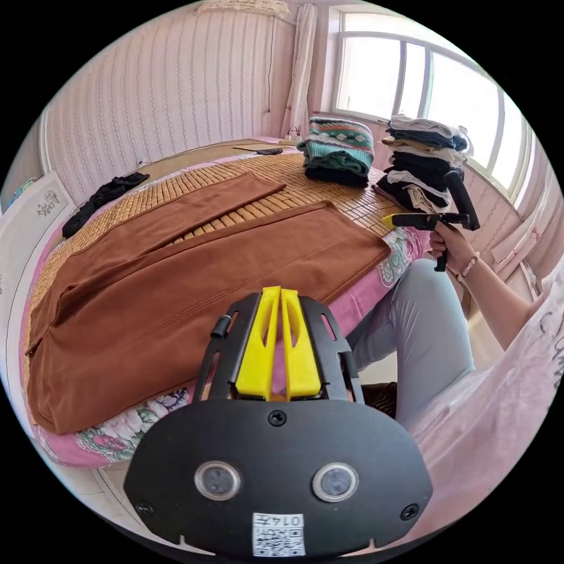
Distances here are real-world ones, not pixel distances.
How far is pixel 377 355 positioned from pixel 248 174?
2.619 feet

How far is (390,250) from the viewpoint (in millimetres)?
318

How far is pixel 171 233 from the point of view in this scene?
0.327m

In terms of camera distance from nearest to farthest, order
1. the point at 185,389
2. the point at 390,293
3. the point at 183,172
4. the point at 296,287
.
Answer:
the point at 185,389
the point at 296,287
the point at 390,293
the point at 183,172

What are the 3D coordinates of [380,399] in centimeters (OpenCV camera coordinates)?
(26.2, 31.4, 33.1)

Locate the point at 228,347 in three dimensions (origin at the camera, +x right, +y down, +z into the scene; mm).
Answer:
(-26, 32, 75)

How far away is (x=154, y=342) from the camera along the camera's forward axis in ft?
0.550

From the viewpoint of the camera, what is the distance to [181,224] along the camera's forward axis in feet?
1.152

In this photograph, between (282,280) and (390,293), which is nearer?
(282,280)

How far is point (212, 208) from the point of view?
0.397m

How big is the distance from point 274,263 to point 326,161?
493mm

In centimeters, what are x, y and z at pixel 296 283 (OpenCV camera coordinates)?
(2.2, 0.2, 24.6)

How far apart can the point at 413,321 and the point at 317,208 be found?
14.11 inches

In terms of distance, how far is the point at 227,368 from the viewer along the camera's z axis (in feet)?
0.214

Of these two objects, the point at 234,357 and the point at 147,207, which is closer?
the point at 234,357

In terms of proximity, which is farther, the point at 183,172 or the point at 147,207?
the point at 183,172

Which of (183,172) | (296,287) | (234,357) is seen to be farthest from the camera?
(183,172)

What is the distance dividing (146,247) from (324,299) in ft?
1.266

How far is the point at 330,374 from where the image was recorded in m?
0.063

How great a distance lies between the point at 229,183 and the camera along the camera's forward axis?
1.689 ft

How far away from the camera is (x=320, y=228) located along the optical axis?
0.341 meters

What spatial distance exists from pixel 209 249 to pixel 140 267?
142 millimetres

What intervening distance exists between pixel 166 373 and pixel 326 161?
0.704 m
